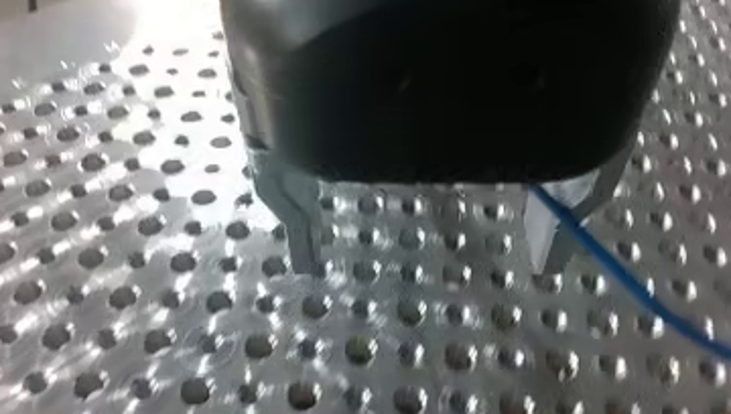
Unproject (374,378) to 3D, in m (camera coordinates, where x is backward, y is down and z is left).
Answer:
(-0.168, 0.047, -0.003)

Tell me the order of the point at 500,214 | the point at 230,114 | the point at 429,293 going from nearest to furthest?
1. the point at 429,293
2. the point at 500,214
3. the point at 230,114

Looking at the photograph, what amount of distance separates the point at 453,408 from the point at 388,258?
5.3 cm

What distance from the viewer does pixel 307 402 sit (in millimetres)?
164

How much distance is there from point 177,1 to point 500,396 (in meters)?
0.241

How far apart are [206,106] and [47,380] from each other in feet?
0.399

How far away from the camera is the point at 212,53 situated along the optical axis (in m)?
0.275

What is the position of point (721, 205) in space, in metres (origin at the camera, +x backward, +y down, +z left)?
(-0.215, 0.000, -0.125)

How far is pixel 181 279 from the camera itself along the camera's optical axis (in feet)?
0.627

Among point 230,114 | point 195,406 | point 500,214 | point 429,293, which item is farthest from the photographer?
point 230,114

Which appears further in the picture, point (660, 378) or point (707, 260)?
point (707, 260)

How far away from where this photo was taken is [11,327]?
178 mm

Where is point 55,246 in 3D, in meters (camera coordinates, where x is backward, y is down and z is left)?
(-0.199, 0.013, 0.098)

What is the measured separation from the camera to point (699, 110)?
0.252 m

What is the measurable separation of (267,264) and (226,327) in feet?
0.083

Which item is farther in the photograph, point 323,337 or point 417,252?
point 417,252

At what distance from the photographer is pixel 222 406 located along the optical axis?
0.534 ft

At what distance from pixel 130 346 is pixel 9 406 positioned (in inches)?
1.29

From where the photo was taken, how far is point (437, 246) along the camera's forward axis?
201 mm

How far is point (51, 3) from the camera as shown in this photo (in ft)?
0.995

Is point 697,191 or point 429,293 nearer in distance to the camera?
point 429,293

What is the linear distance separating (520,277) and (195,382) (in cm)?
10.2

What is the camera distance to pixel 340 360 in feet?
0.565
